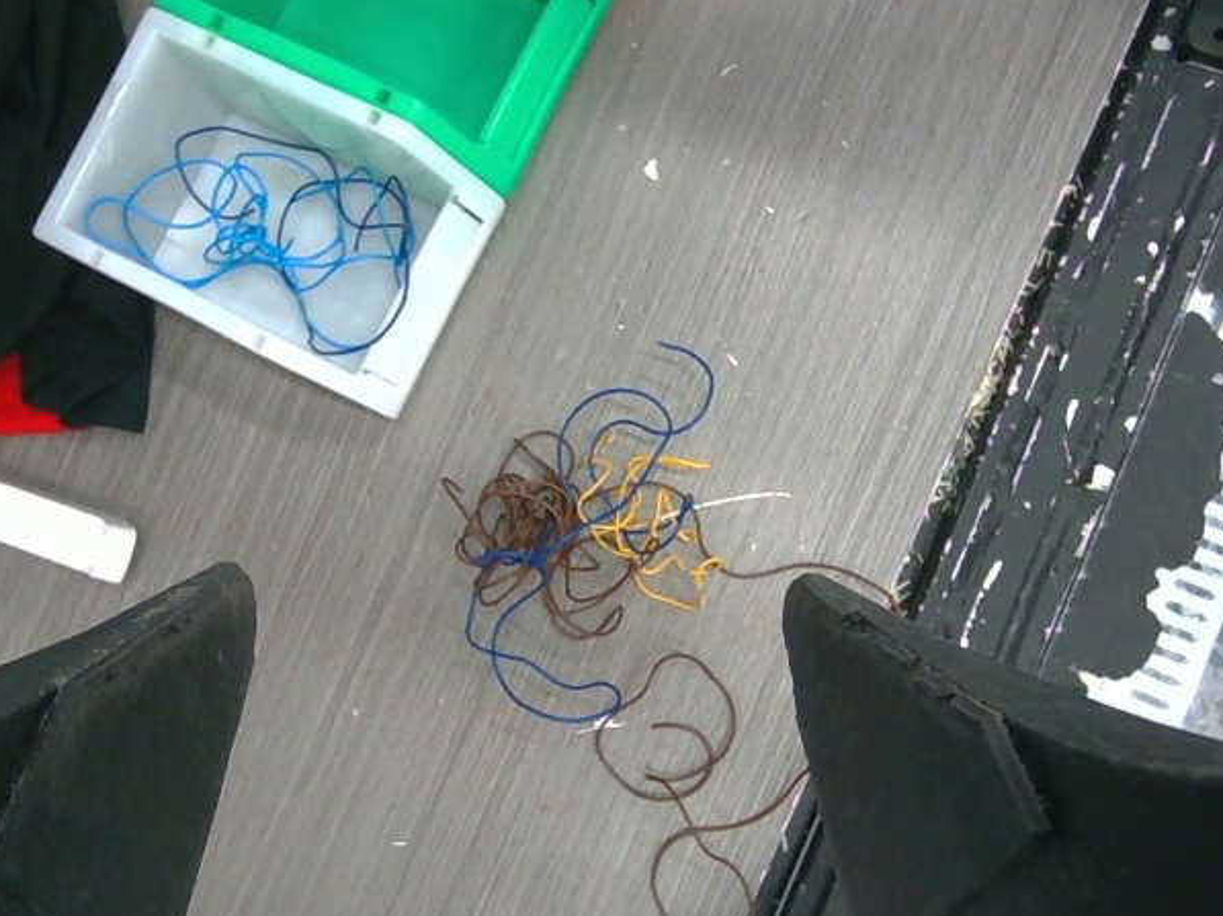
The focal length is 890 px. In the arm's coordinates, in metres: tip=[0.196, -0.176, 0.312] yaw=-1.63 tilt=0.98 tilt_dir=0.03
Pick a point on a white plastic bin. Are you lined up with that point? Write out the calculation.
White plastic bin: at (189, 85)
Where the gripper would land if lowered straight down: (605, 569)
Offset right in the image ≈ -0.198 m
Offset up in the image ≈ 0.238 m
Image right, in the arm's axes = (cos(yaw), sin(yaw)) = (cos(-1.63), sin(-1.63)) = (-0.059, -0.998)
Image up, in the arm's axes = (-sin(yaw), cos(yaw)) = (0.998, -0.059)
Move = offset right · image right + offset up · image up = -0.198 · (-0.059, -0.998) + 0.238 · (0.998, -0.059) = (0.249, 0.184) m
New position = tip + move = (0.196, -0.176) + (0.249, 0.184) = (0.445, 0.008) m
Length of the move = √(0.249² + 0.184²) = 0.310 m
Lined up (within 0.02 m)? 0.310 ≥ 0.02, so no
